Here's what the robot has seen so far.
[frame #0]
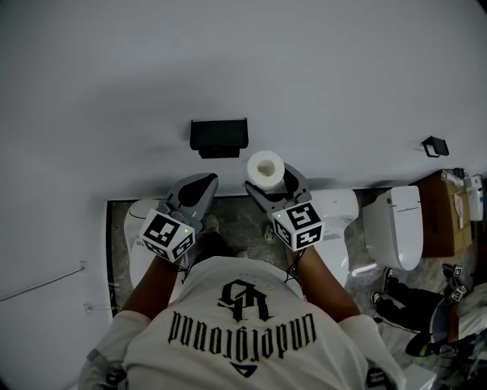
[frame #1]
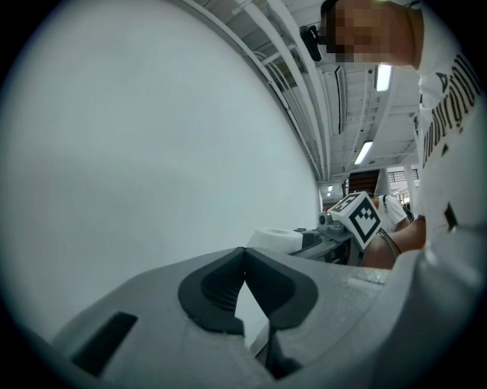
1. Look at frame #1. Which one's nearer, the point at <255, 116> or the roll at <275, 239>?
the roll at <275, 239>
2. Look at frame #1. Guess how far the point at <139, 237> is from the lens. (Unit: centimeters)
18.9 cm
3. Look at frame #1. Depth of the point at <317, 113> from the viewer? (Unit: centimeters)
116.9 cm
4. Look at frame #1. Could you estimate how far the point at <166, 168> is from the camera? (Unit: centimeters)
25.1 cm
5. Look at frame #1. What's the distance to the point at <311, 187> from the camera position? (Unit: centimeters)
231.1 cm
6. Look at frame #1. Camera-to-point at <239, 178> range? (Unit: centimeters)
47.3 cm
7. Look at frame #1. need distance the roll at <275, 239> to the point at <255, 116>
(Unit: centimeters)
72.8 cm
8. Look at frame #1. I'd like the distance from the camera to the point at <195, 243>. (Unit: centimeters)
29.7 cm
